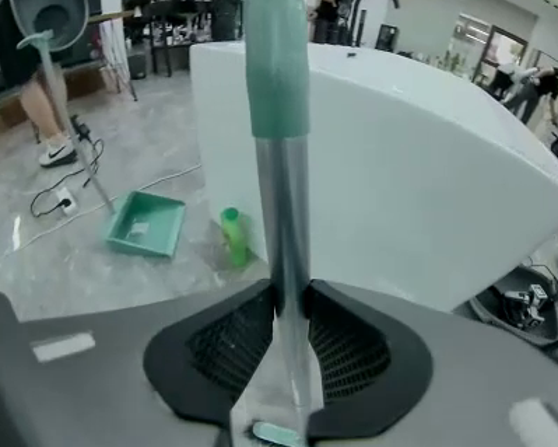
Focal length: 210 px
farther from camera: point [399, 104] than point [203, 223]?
nope
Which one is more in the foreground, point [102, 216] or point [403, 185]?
Point [403, 185] is in front.
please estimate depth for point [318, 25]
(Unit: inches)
I'd say 83.3 inches.
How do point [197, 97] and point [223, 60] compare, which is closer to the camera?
Point [223, 60], it seems.
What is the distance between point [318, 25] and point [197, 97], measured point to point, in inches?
Somewhere around 121.0 inches.
